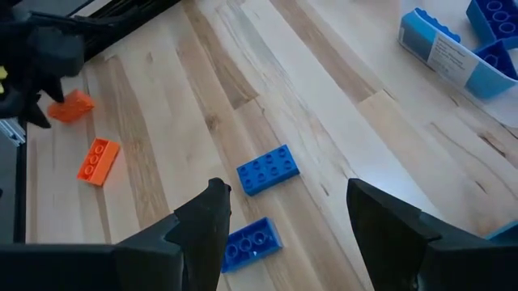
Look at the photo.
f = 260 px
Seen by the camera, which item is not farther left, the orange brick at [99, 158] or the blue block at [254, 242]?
the blue block
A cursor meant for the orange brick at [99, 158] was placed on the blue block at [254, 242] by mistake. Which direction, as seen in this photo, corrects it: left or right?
left
